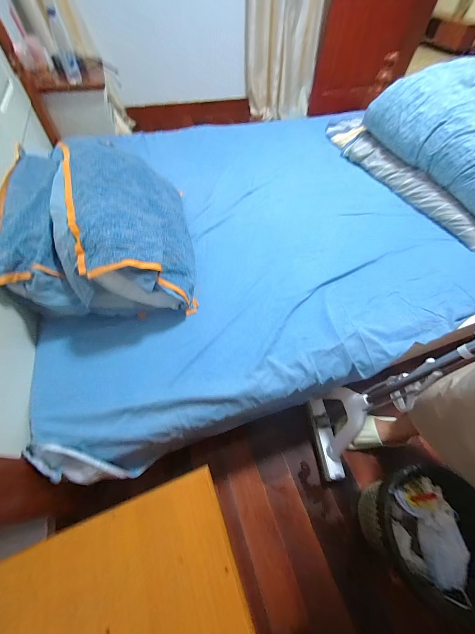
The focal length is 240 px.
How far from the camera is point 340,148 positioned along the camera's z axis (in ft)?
4.316

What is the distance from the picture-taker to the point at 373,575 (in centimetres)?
66.0

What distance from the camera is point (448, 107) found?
0.936 m

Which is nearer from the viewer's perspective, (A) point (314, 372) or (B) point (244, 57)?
(A) point (314, 372)

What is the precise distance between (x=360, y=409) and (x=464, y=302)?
49.3 cm

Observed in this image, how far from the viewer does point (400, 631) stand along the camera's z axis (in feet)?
1.844

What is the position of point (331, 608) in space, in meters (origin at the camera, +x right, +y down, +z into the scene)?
(0.231, 0.716, 0.599)

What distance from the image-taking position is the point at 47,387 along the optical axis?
587 millimetres

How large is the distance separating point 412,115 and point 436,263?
65.3cm

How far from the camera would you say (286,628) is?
1.825ft

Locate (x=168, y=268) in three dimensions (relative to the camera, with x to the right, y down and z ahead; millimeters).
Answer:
(-175, -123, 618)

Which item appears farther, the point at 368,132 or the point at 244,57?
the point at 244,57

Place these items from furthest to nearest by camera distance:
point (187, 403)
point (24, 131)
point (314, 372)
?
point (24, 131) > point (314, 372) > point (187, 403)

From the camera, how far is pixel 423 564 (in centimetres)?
59.4

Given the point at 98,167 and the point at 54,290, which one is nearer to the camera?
the point at 54,290

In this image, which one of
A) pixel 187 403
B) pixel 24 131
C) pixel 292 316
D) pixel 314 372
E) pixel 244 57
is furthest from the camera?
pixel 244 57

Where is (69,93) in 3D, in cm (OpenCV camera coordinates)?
(-84.7, -112.4, 122.6)

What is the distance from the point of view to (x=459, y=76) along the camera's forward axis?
3.298 ft

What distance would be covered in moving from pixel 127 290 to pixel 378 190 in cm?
115.3

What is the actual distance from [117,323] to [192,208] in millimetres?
540

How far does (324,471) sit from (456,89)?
1.538 meters

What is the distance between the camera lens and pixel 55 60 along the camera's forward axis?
1288 mm

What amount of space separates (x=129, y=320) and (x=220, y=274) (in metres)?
0.313
